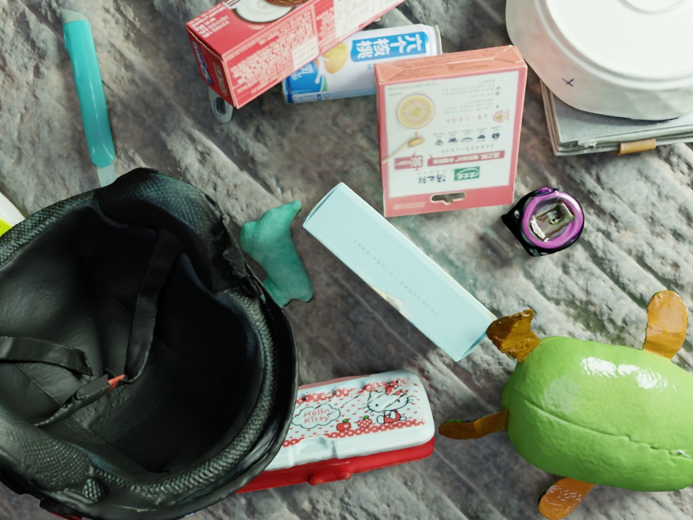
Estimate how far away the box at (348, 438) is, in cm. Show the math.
Endpoints: (238, 491), (433, 452)
Real span ~ 17.2 cm
Span in pixels = sqrt((433 - 238)**2 + (491 - 452)**2) = 199 px
Focal length ~ 660 px
Distance from the camera = focal length * real span / span in pixels = 660 * 17.2 / 199 = 57.0 cm
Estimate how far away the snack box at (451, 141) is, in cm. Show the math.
Endpoints: (451, 53), (451, 211)
Real span ~ 13.2 cm
Span in pixels = 211 - 53 = 158 px
Distance from the camera = focal length * real span / span in pixels = 660 * 13.2 / 158 = 55.1 cm
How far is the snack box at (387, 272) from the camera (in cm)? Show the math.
Endpoints: (319, 201), (479, 343)
Real span ~ 18.3 cm
Span in pixels = sqrt((479 - 319)**2 + (343 - 201)**2) = 214 px
Distance from the camera = focal length * real span / span in pixels = 660 * 18.3 / 214 = 56.4 cm
